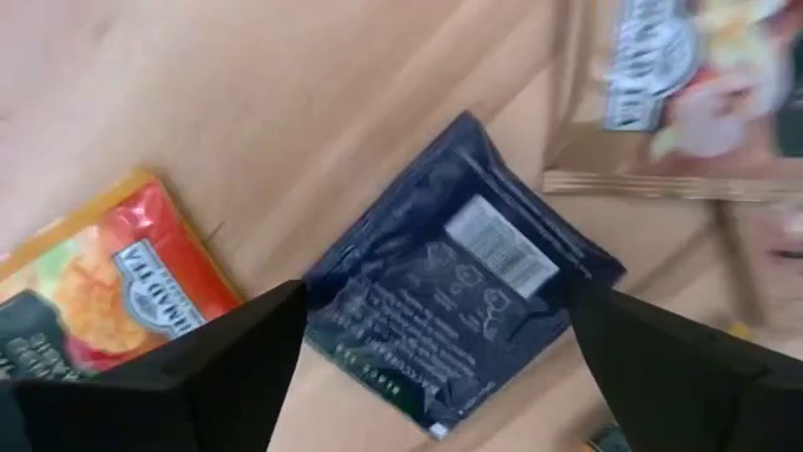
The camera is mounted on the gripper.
Operator: What translation, sideways and vertical only, points the jaws at the dark blue tea packet seen at [439, 281], in cm?
Robot: Left by 0.1cm and up by 0.7cm.
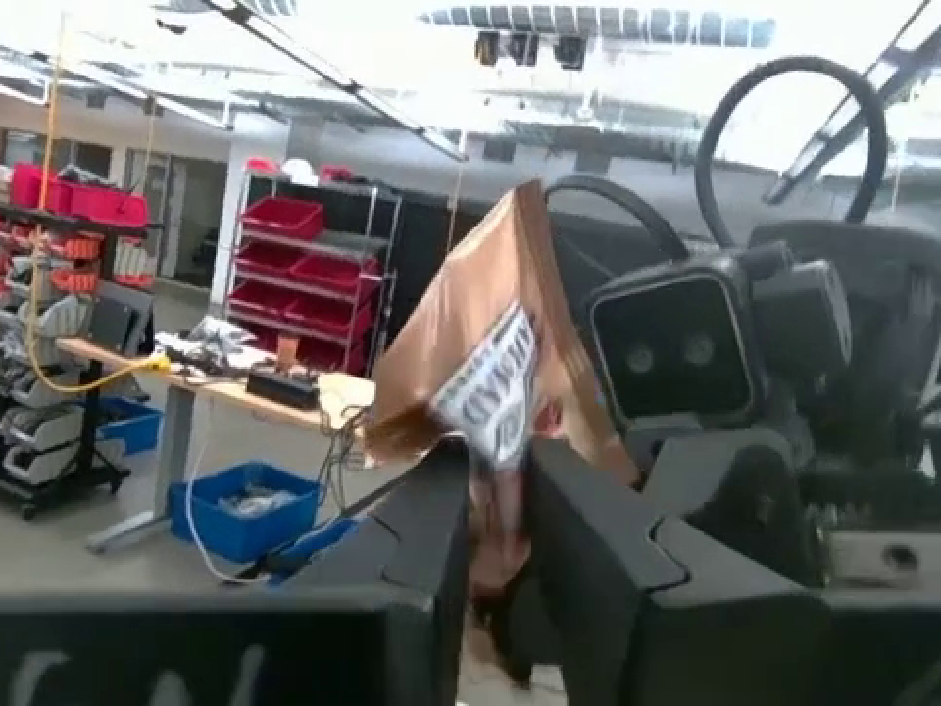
Operator: What translation, sideways and vertical only, points the jaws at the packet seen at [483, 375], in cm?
Robot: Left by 0.4cm and up by 2.0cm.
